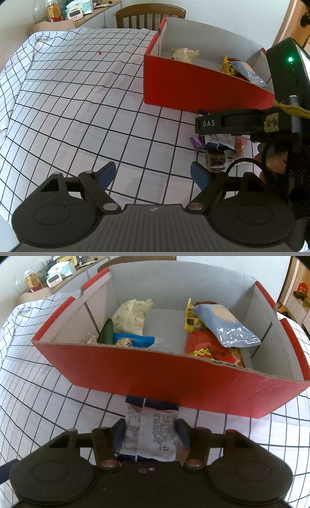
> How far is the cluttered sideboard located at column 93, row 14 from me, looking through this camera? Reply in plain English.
0.550 m.
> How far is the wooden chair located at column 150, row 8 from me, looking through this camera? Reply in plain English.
0.671 m.
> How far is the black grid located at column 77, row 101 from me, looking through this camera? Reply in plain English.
0.270 m.
